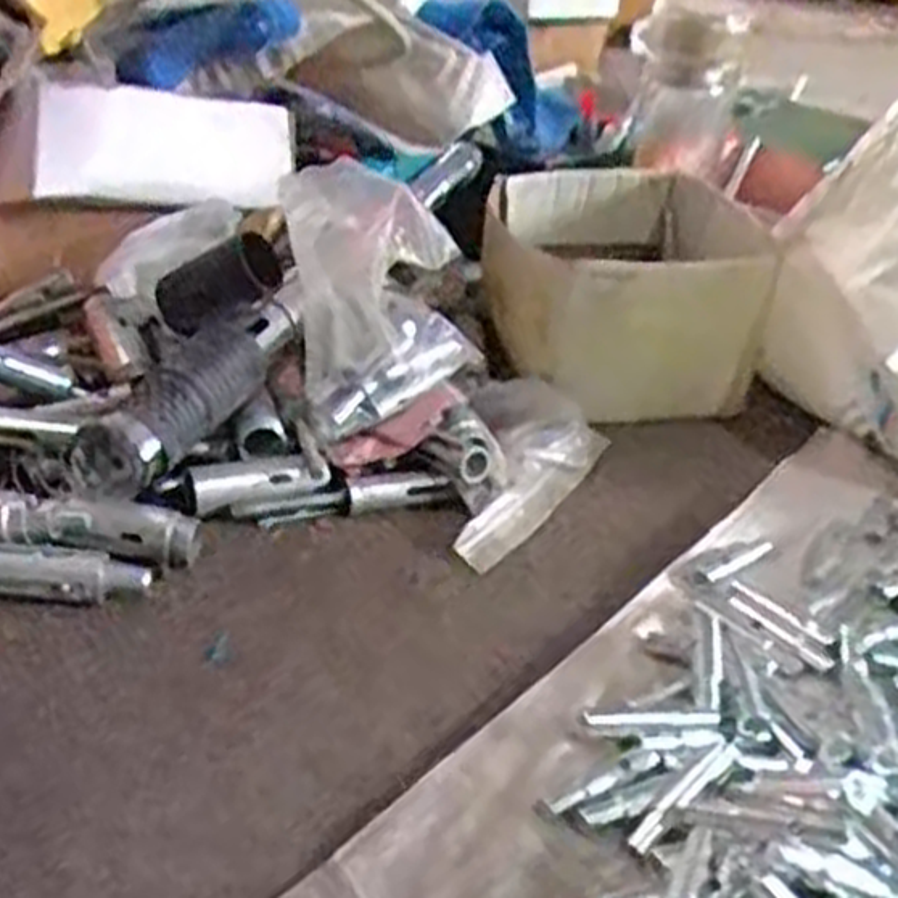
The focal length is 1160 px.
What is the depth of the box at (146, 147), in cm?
68.4
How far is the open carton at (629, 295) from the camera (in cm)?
69.6
